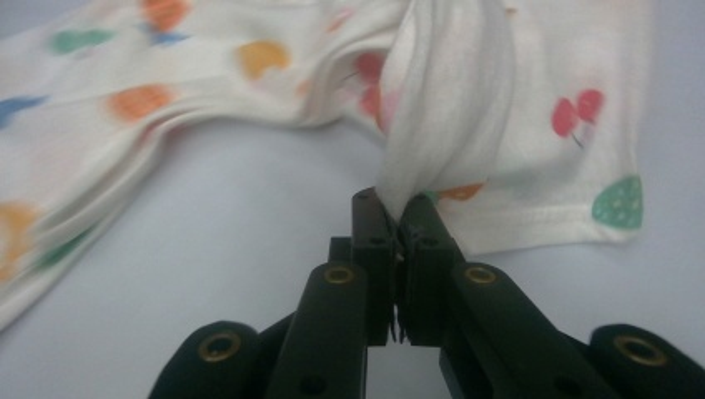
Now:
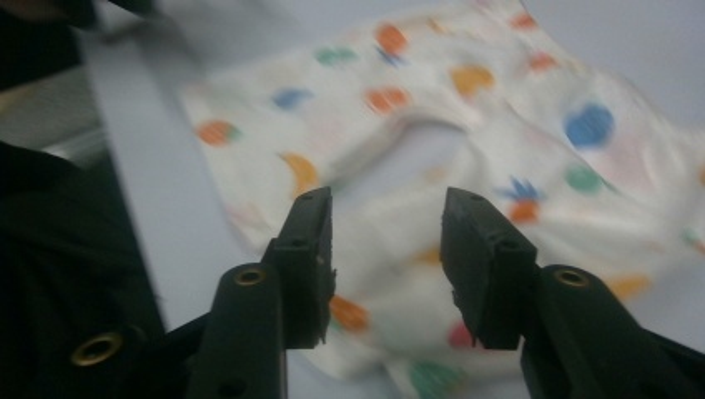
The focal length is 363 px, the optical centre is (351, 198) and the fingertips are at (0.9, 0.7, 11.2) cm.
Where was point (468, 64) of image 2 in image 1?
[262, 41]
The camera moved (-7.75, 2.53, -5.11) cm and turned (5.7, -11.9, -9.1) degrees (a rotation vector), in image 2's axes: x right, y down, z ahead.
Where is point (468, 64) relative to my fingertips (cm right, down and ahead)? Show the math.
Match in image 1: (262, 41)
Lens distortion: small
Corrected for the turn = (262, 41) rotated by (-5.7, 11.9, 9.1) degrees = (362, 80)
Shift in x = 362 - 468 = -106 px
Pixels from centre = 362 - 351 = 11 px
Depth = (focal length · move right - pixels from centre · move ahead) / shift = (363 · (-7.75) - 11 · (-5.11)) / (-106) = (-2813.25 - (-56.21)) / (-106) = -2757.04 / (-106) = 26.0 cm
Right of the camera = (x - centre x) · depth / focal length = (468 - 351) · 26.0 / 363 = 8.4 cm
Down from the camera = (y - centre y) · depth / focal length = (64 - 198) · 26.0 / 363 = -9.6 cm
Offset = (right, down, depth) - fingertips = (8.4, -9.6, 26.0) - (0.9, 0.7, 11.2) = (7.5, -10.3, 14.8) cm
Between the fingers? no
